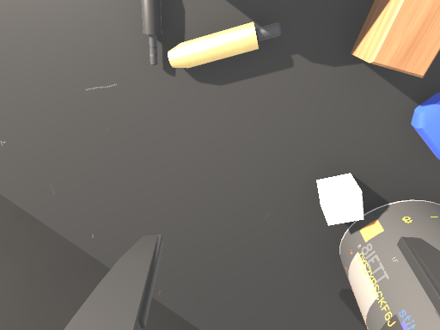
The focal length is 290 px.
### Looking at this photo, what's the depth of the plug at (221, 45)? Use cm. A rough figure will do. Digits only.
13

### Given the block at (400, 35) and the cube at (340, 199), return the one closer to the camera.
block

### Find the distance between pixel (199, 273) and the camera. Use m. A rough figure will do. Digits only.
0.22

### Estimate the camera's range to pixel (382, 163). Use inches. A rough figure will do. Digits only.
6

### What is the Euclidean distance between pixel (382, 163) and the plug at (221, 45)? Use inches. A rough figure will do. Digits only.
4

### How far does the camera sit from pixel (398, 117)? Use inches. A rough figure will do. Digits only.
6

